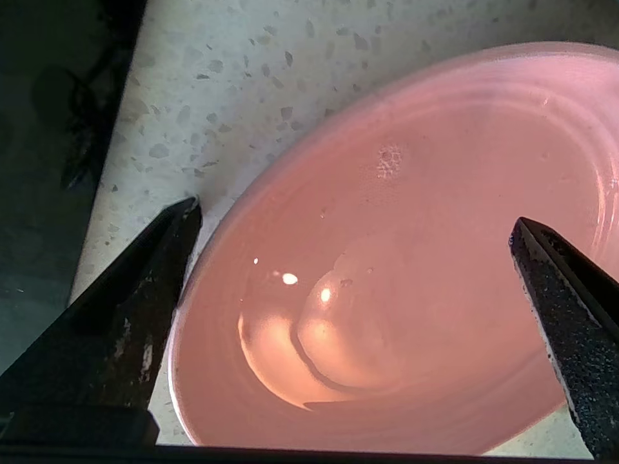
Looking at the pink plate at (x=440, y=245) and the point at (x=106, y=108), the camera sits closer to the point at (x=106, y=108).
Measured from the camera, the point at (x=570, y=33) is 135 millimeters away.
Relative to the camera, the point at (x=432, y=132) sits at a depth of 133 millimeters.
